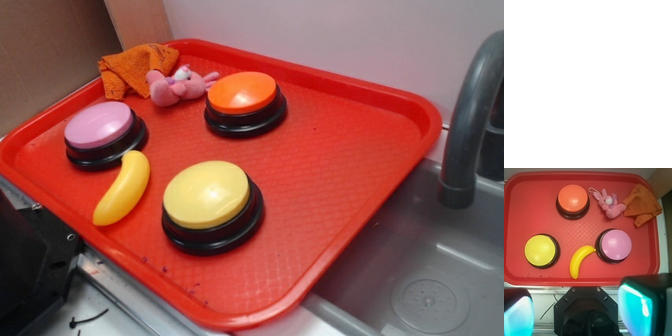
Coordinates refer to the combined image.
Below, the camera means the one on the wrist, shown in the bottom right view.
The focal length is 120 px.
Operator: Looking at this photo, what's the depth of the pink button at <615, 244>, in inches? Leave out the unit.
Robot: 10.3
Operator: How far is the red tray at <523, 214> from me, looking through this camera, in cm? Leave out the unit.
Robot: 30.0
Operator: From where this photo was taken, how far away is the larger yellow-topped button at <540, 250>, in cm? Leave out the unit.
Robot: 25.9
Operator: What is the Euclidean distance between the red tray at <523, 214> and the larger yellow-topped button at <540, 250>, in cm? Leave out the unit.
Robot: 12.2
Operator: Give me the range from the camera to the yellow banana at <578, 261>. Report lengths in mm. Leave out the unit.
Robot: 278
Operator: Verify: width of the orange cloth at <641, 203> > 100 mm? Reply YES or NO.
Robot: NO.
